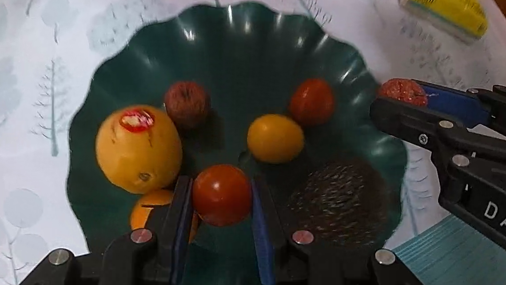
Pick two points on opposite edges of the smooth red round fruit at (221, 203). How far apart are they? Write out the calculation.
True size ≈ 2.6 cm
Endpoints: (220, 164), (223, 226)
Apparent size = √((223 − 220)² + (226 − 164)²) = 62 px
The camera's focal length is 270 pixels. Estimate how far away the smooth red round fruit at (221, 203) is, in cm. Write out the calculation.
Depth = focal length × true size ÷ apparent size = 270 × 2.6 ÷ 62 = 11.3 cm
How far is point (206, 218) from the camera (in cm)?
10.8
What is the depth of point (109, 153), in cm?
14.0
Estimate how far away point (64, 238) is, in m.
0.168
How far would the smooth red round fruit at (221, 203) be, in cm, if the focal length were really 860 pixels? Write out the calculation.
Depth = focal length × true size ÷ apparent size = 860 × 2.6 ÷ 62 = 36.1 cm
